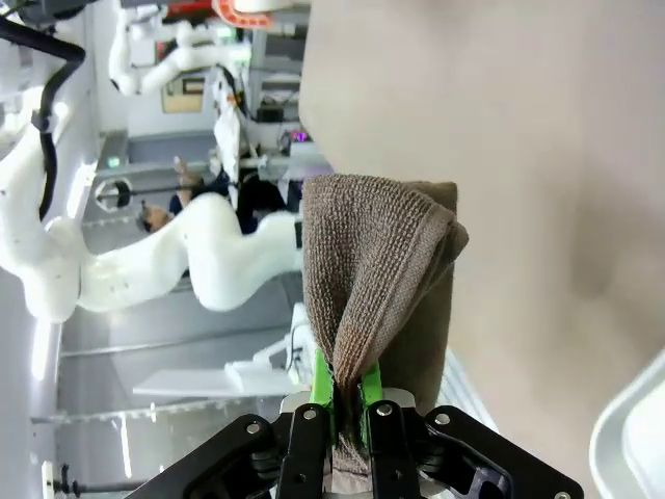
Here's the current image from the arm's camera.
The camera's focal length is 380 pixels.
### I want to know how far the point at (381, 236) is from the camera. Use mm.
124 millimeters.

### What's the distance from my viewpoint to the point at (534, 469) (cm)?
7 centimeters.

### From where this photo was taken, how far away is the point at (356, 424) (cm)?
12 centimeters.

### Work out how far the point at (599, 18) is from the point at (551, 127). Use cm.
10 centimeters.

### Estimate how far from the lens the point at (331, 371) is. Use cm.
12 centimeters.

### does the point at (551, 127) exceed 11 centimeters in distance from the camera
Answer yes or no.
Yes.

